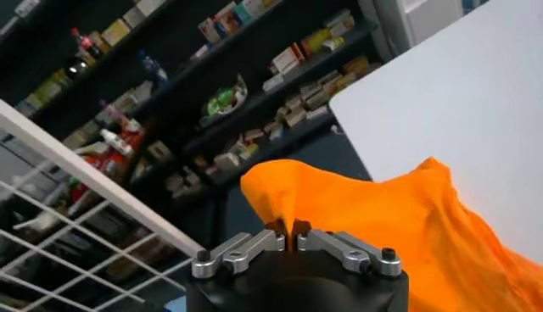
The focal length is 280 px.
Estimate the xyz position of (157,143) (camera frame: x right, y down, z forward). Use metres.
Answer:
(-0.822, -0.105, 1.958)

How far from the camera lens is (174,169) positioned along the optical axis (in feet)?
7.279

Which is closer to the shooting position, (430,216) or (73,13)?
(430,216)

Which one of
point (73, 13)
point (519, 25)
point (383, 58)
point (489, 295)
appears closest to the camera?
point (489, 295)

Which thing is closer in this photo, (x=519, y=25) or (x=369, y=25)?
(x=519, y=25)

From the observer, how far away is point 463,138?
0.359 m

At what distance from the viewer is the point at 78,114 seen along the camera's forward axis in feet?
6.134

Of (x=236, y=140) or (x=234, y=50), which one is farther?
(x=236, y=140)

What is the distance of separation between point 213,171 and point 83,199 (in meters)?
0.912

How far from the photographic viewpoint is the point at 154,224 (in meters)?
0.247

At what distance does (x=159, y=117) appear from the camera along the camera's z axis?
153.4 cm

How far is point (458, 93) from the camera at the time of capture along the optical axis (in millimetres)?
413

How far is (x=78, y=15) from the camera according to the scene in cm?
152.2

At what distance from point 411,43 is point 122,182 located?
1570mm

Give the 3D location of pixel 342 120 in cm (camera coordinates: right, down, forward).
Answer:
(12.9, -7.2, 52.8)

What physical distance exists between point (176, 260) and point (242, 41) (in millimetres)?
1551

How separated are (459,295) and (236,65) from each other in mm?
1735

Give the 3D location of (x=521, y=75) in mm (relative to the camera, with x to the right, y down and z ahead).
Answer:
(333, -113, 372)

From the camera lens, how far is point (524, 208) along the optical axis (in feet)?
0.892

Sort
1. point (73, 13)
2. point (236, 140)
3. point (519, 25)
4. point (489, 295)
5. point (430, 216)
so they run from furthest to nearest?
point (236, 140), point (73, 13), point (519, 25), point (430, 216), point (489, 295)

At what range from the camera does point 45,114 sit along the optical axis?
6.042ft

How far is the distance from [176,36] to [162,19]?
0.361 ft

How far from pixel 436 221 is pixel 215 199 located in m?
1.953
